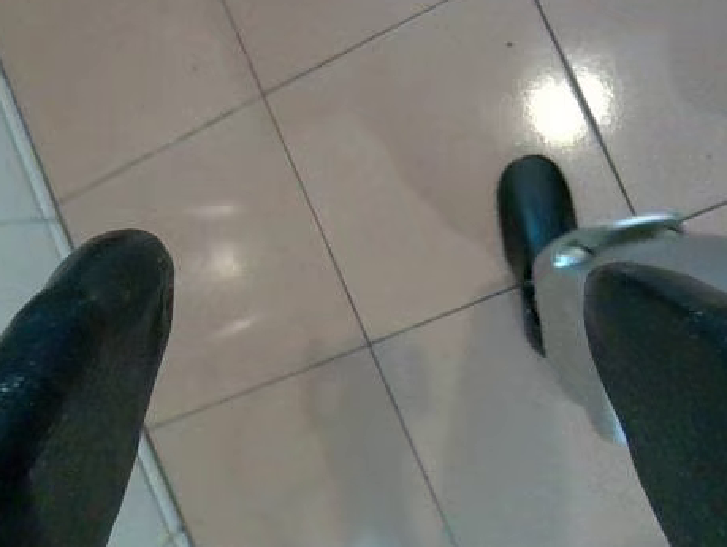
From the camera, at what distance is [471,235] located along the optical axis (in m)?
0.653

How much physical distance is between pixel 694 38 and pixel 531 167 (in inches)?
7.18

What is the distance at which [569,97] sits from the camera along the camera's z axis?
0.615m

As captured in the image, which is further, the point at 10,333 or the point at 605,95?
the point at 605,95

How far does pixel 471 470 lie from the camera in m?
0.686

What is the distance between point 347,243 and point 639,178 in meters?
0.289

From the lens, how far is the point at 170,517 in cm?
78.9

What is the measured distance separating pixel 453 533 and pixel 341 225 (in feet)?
1.127

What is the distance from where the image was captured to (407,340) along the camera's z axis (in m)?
0.683

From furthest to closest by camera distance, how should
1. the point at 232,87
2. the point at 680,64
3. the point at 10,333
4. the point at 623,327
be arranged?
the point at 232,87
the point at 680,64
the point at 623,327
the point at 10,333

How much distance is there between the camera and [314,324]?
0.705 meters

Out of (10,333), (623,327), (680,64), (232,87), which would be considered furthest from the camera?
(232,87)

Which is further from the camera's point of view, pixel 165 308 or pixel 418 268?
pixel 418 268

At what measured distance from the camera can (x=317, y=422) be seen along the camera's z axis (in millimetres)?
725

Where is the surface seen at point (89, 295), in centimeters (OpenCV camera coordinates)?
(-3.2, 0.3, 7.5)

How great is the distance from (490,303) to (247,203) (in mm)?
277

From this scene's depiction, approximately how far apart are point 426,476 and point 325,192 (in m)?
0.316

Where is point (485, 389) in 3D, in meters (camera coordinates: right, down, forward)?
(0.123, 0.116, 0.672)

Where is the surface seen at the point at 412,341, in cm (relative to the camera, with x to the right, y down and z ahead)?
(5.1, 7.0, 68.2)

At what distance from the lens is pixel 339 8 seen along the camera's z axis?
0.654 metres

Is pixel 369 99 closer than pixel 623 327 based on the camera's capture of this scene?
No

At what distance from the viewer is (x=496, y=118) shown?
63.1 centimetres

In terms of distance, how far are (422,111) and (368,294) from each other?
196mm
